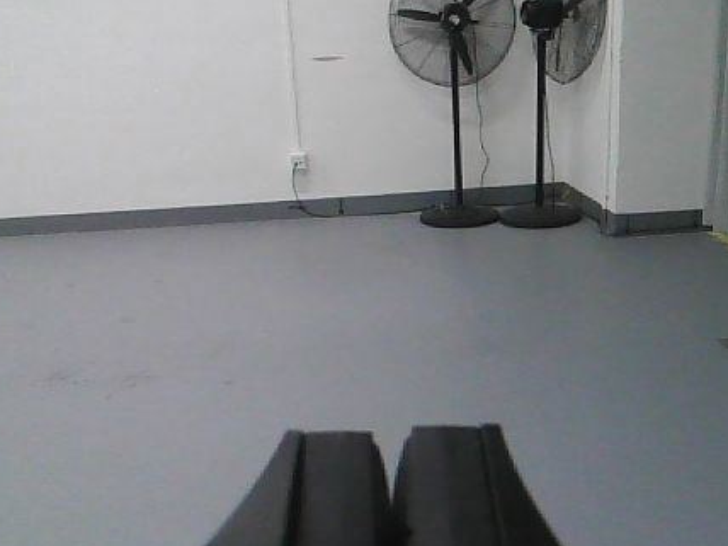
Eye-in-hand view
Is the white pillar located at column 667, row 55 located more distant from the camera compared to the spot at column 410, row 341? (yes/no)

Yes

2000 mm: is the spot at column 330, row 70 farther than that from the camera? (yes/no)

Yes

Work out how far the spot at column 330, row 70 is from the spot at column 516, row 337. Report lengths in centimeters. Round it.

205 cm or so.

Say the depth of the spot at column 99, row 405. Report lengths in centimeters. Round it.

Somewhere near 236 cm.

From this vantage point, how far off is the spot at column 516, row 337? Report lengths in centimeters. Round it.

265 cm or so.

